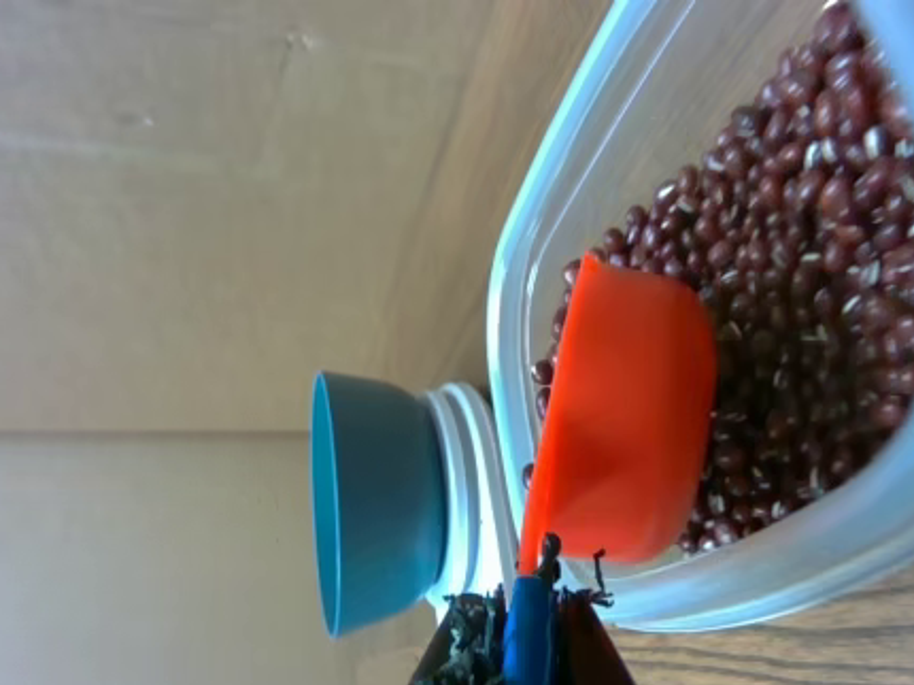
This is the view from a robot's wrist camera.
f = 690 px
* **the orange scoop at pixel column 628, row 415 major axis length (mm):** 53
